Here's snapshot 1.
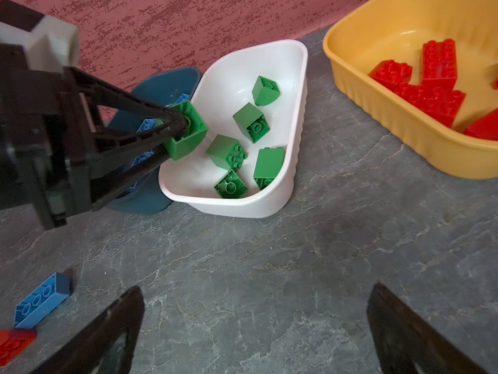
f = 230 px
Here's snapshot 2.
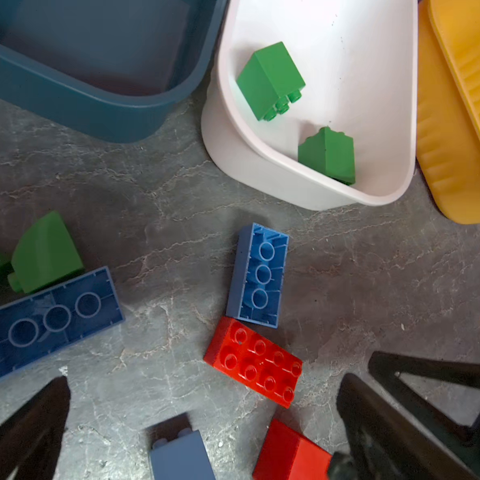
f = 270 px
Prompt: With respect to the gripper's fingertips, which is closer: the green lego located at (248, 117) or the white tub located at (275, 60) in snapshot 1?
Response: The green lego.

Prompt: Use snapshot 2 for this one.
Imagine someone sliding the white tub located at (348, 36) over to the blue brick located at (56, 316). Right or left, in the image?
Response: Left.

